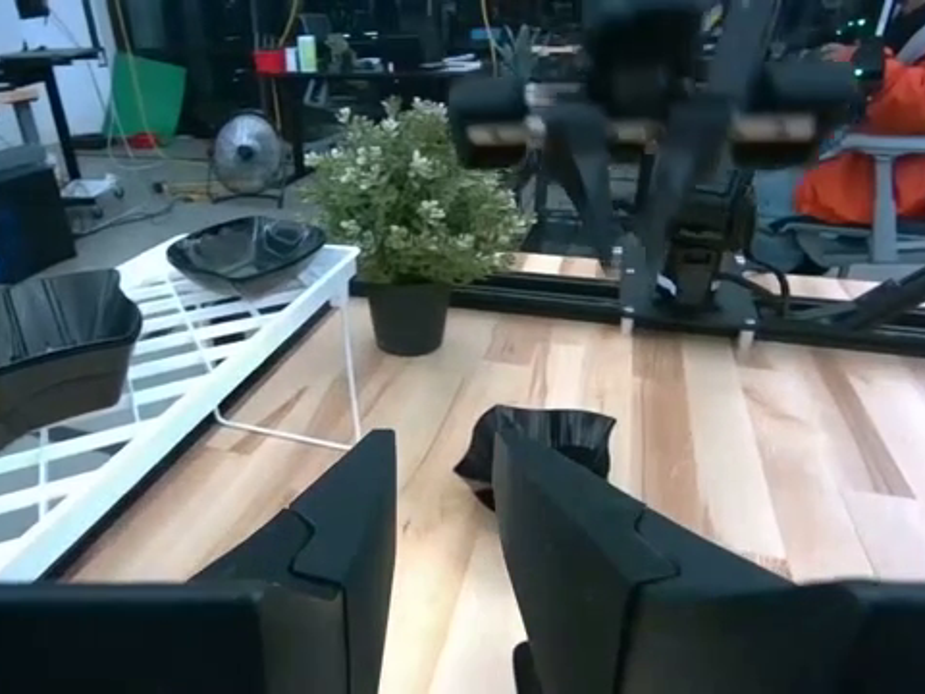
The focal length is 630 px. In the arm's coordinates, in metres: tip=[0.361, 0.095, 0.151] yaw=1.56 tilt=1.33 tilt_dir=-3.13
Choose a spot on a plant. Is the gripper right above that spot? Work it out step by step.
Plant: at (432, 220)
Where the gripper would land: below the picture
Error right in the picture ≈ 0.012 m
Error up in the picture ≈ 0.380 m
Picture right, in the arm's axes = (cos(yaw), sin(yaw)) = (cos(1.56), sin(1.56)) = (0.011, 1.000)
Picture up, in the arm's axes = (-sin(yaw), cos(yaw)) = (-1.000, 0.011)
Move = error right × picture right + error up × picture up = 0.012 × (0.011, 1.000) + 0.380 × (-1.000, 0.011) = (-0.380, 0.016) m
Target = tip + move = (0.361, 0.095) + (-0.380, 0.016) = (-0.019, 0.111) m
Distance to move = √((-0.380)² + 0.016²) = 0.380 m
Lined up (within 0.02 m)? 0.380 ≥ 0.02, so no
